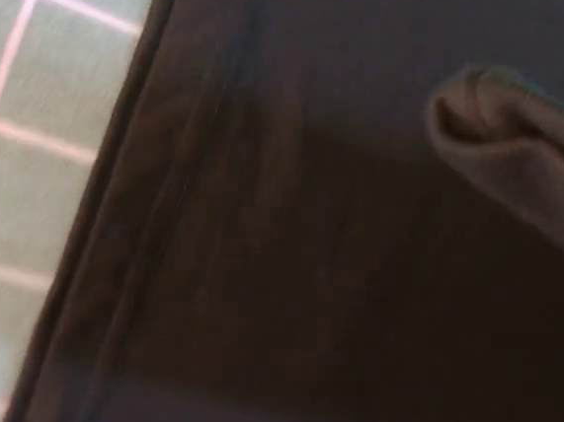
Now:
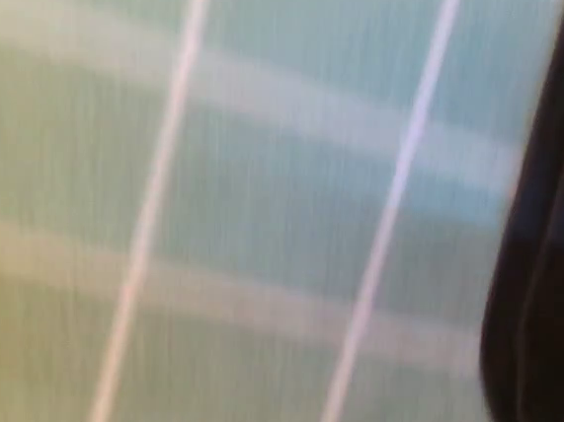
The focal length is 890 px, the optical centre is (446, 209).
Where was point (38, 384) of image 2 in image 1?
out of view
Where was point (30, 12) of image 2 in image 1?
out of view
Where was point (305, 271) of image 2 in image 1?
out of view
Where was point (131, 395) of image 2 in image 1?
out of view
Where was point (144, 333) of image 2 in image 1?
out of view
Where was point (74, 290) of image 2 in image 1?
out of view
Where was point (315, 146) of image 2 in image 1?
out of view
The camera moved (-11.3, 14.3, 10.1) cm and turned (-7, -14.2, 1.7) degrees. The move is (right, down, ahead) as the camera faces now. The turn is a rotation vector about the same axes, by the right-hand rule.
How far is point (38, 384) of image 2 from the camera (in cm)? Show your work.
Match in image 1: out of view, so can't triangulate
Estimated depth ≈ 18.4 cm
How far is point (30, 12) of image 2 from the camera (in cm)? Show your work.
Match in image 1: out of view, so can't triangulate
Estimated depth ≈ 16.6 cm
